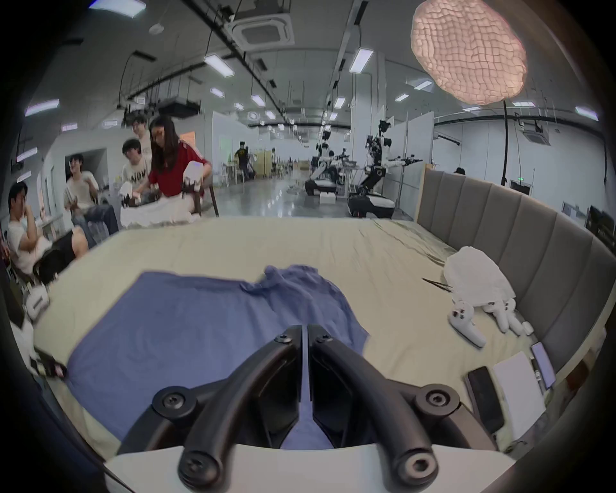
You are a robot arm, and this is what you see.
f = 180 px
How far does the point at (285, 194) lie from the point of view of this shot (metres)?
Somewhere near 4.204 metres.

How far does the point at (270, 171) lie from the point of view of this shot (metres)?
Somewhere near 6.701 metres.

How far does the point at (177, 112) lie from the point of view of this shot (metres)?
Somewhere near 4.269 metres.

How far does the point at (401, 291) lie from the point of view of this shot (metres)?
Somewhere near 0.456 metres.

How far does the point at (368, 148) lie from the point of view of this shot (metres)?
Somewhere near 2.409 metres.

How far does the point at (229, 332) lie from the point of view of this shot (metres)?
Somewhere near 0.319 metres.

